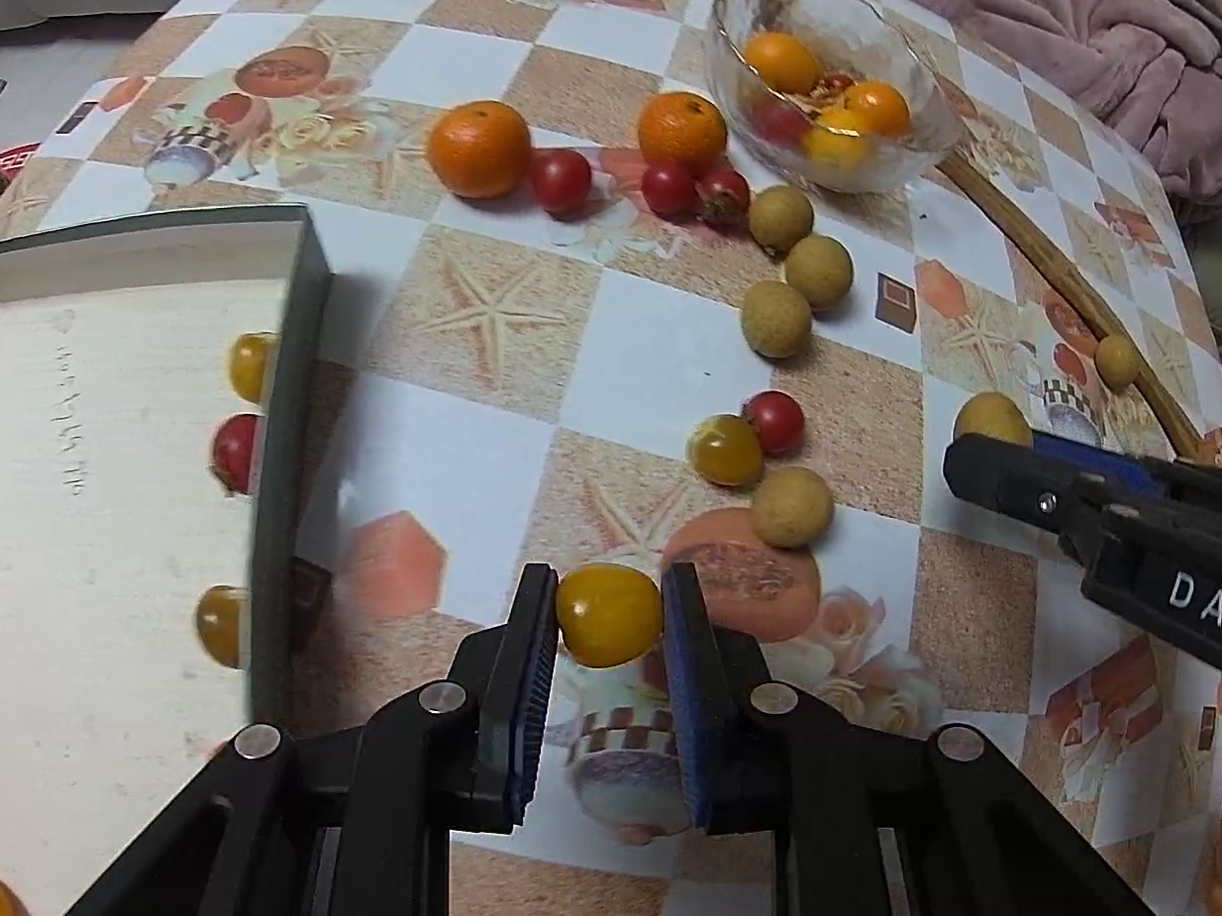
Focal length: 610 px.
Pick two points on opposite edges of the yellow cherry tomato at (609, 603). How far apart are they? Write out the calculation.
True size ≈ 2.1 cm
Edge pixels: (609, 563), (609, 667)
Size in the image = 667 - 563 = 104 px
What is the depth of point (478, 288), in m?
0.201
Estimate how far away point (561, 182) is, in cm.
20.5
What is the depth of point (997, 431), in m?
0.152
